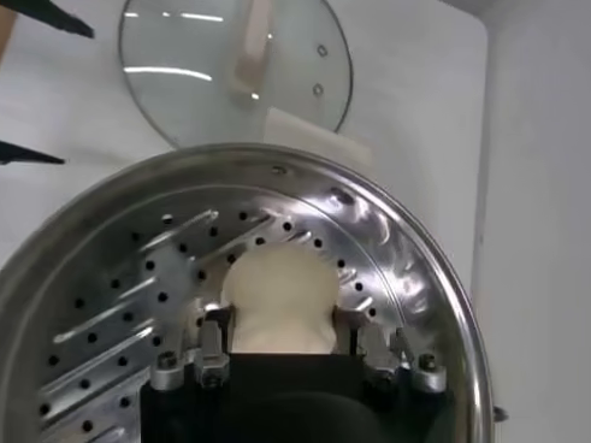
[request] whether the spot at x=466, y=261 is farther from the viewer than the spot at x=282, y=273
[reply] yes
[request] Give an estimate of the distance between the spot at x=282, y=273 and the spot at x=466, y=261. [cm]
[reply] About 38 centimeters, straight-line.
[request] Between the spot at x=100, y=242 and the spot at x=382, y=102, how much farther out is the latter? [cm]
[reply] Approximately 27 centimeters.
